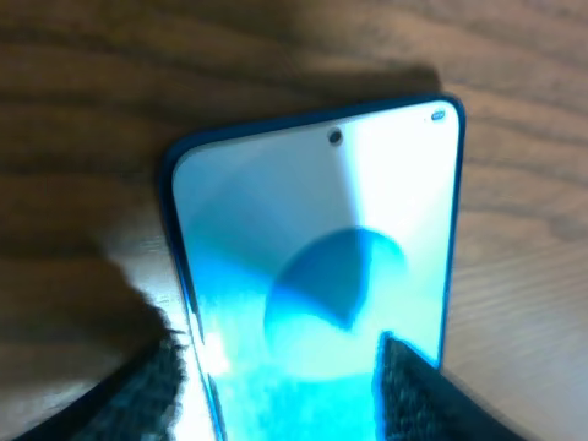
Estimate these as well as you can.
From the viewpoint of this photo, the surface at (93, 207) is 7.6 centimetres away.
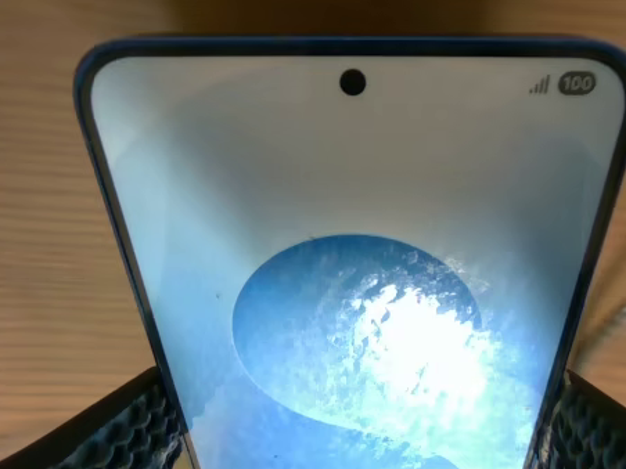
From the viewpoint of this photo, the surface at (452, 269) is 7.1 centimetres away.
